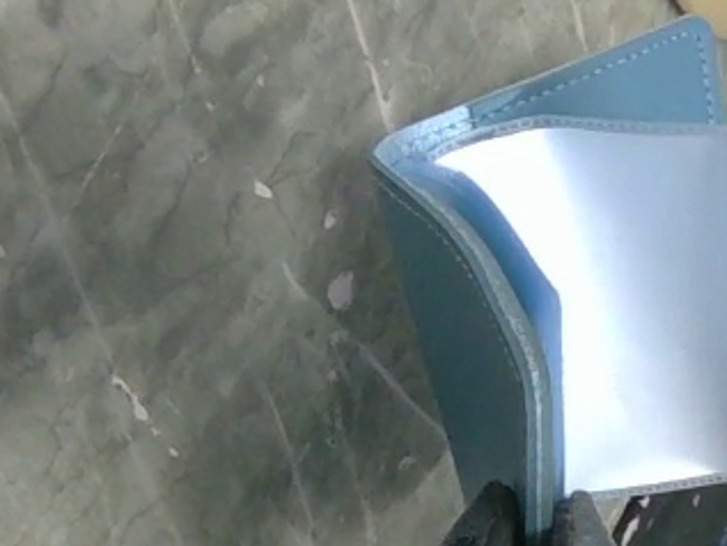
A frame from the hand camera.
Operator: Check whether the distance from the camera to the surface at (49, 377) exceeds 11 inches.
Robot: no
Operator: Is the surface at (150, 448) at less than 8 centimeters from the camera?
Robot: no
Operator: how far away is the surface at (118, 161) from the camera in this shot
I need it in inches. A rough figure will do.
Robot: 7 inches
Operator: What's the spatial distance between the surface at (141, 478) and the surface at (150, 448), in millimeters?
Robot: 6 millimeters
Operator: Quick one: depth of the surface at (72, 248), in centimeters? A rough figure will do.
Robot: 19 centimeters
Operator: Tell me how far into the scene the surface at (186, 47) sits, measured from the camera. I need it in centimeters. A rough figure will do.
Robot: 20 centimeters
